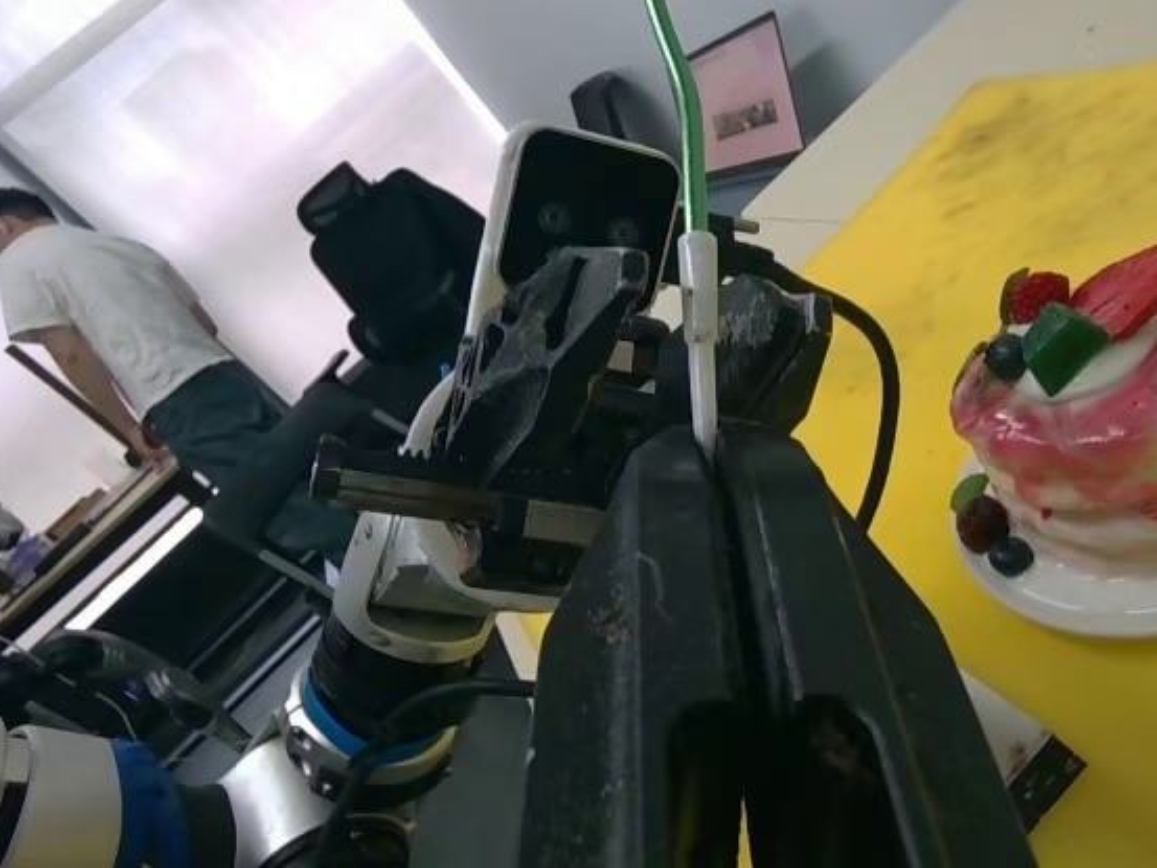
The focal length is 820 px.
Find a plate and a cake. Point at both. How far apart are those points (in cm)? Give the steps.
Plate: at (1053, 595), depth ≈ 26.1 cm
Cake: at (1114, 413), depth ≈ 22.6 cm
Offset in the image plane ≈ 6.1 cm
Depth offset = 26.1 - 22.6 = 3.5 cm
Straight-line distance = sqrt(offset in the image plane^2 + depth offset^2) = sqrt(6.1^2 + 3.5^2) = 7.0 cm
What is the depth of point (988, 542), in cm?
28.5
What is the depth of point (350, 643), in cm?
29.6
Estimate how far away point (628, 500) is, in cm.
7.5
